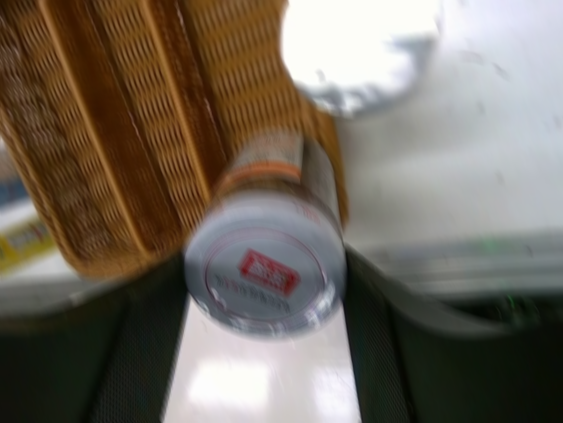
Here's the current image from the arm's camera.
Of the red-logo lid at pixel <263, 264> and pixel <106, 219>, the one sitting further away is pixel <106, 219>.
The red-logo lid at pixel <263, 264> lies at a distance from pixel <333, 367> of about 29.5 cm.
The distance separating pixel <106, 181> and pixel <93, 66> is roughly 11.9 cm.
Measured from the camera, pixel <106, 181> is 36.2 cm away.
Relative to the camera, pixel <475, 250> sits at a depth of 28.9 cm.
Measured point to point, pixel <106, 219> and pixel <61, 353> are 35.6 cm apart.
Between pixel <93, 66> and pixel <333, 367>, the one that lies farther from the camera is pixel <333, 367>.
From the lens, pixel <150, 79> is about 31.0 cm away.
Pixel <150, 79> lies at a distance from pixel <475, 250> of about 32.1 cm.
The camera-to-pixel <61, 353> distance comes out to 6.0 cm.
